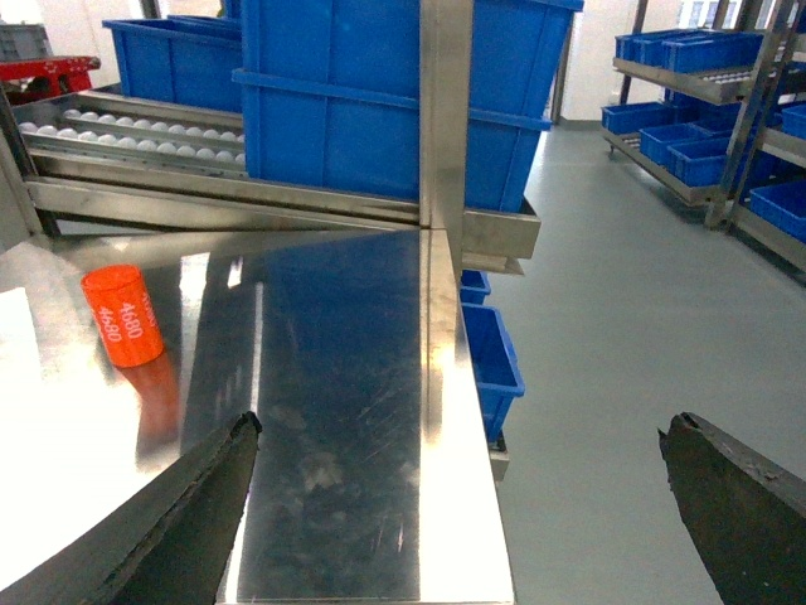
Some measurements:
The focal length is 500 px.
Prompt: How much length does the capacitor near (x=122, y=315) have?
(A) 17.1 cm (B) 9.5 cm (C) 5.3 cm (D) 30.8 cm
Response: B

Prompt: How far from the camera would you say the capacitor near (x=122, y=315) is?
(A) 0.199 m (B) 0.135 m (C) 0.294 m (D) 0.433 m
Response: D

